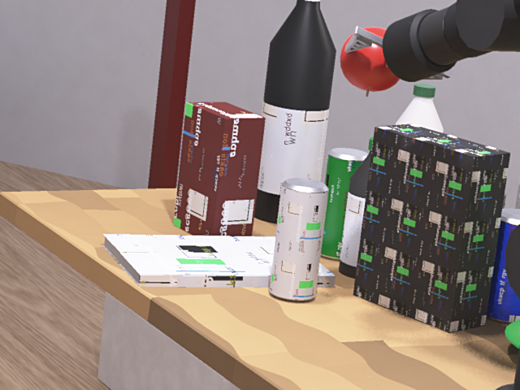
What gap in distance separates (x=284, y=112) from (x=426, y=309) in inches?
17.09

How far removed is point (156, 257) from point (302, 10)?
42.9 centimetres

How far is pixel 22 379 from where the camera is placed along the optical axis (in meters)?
3.790

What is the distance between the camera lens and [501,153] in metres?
1.910

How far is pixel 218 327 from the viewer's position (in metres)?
1.854

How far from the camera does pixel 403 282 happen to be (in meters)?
1.967

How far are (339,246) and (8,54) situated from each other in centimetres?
368.1

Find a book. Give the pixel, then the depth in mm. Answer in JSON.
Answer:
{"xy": [198, 260], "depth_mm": 2043}

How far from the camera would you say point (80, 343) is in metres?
4.068

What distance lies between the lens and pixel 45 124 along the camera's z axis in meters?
5.670

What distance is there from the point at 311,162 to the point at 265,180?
0.217 ft

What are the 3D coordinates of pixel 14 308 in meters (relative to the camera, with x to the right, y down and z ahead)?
(-0.600, 0.277, 4.266)

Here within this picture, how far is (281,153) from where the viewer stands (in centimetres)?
228.8

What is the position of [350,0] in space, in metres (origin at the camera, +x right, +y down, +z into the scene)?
(0.268, -0.575, 5.161)

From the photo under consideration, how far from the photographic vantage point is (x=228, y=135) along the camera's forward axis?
2140 mm

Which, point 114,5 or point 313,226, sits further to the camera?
point 114,5

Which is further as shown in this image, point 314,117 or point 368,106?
point 368,106

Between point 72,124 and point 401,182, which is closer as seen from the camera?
point 401,182
